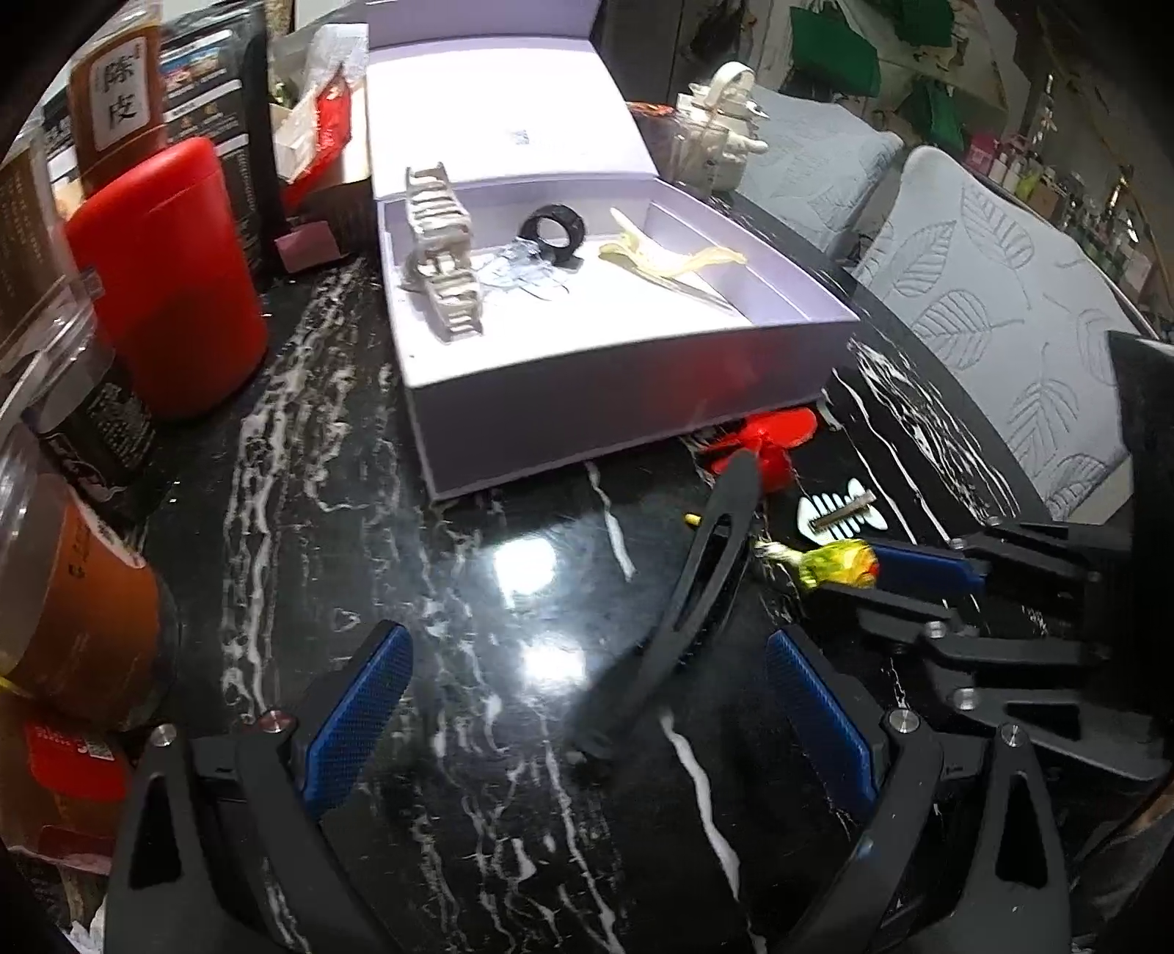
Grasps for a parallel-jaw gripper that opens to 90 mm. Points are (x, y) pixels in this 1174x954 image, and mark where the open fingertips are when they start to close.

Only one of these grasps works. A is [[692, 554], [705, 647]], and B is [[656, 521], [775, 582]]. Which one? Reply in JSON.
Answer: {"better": "B", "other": "too_narrow"}

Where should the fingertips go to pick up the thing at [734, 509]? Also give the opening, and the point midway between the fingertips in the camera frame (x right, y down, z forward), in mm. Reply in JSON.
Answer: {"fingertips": [[647, 561], [761, 600]], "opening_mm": 45, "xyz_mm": [43, 30, 154]}

